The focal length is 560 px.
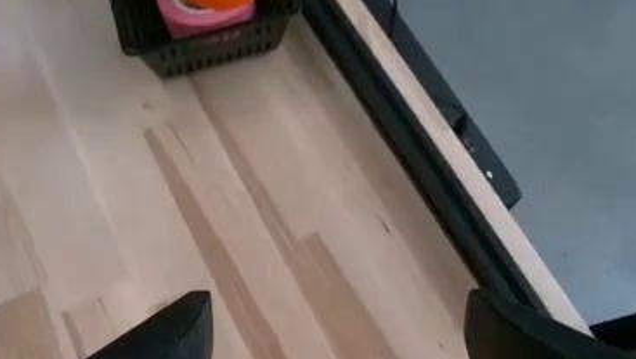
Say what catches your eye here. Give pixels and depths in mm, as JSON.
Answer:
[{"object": "dark basket", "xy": [205, 51], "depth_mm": 366}]

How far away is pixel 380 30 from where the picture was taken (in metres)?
0.420

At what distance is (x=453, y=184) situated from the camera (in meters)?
0.350

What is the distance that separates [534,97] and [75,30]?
1.211 m

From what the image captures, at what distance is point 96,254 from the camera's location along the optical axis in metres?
0.340

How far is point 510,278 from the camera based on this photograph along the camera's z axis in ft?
1.076

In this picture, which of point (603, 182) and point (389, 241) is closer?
point (389, 241)

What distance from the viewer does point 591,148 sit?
52.75 inches

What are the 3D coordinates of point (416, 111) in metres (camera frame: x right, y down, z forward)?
(0.066, -0.045, 0.385)

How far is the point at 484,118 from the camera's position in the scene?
4.463ft

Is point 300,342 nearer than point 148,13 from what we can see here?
Yes

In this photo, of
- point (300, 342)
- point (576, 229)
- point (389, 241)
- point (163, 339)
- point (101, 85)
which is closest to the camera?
point (163, 339)

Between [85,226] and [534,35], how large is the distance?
1.374 m

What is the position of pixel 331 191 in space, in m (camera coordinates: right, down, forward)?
(0.009, 0.008, 0.363)

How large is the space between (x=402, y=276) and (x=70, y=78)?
264 mm

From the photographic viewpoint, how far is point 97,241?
1.126 ft

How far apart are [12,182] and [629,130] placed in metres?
1.381

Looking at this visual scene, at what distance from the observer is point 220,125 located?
1.244 feet
